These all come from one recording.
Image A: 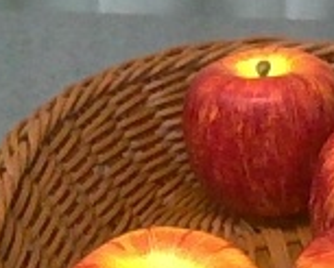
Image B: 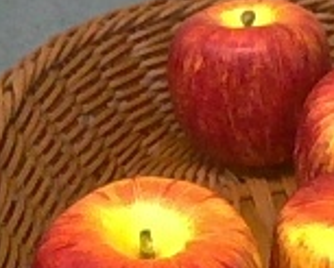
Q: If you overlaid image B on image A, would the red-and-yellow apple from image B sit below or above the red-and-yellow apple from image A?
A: Above.
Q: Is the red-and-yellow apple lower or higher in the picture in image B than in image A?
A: Higher.
